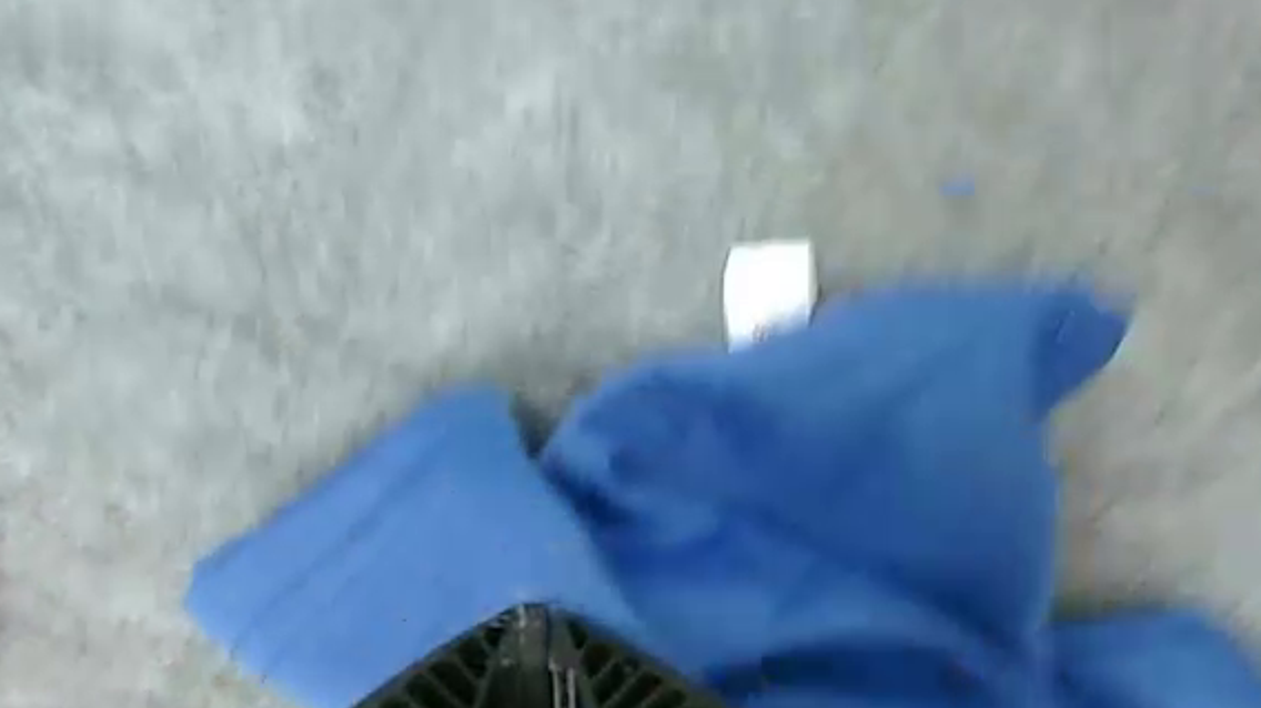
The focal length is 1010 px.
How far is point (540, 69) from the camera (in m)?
0.150
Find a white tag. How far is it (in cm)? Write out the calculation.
Pixel: (769, 278)
Edge pixels: (722, 298), (816, 286)
Span in pixels = sqrt((816 - 722)^2 + (298 - 286)^2) = 95 px
Physical span ≈ 1.5 cm
Depth = focal length * physical span / span in pixels = 1010 * 1.5 / 95 = 15.9 cm
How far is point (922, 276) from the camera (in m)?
0.163
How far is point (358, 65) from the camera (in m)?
0.149
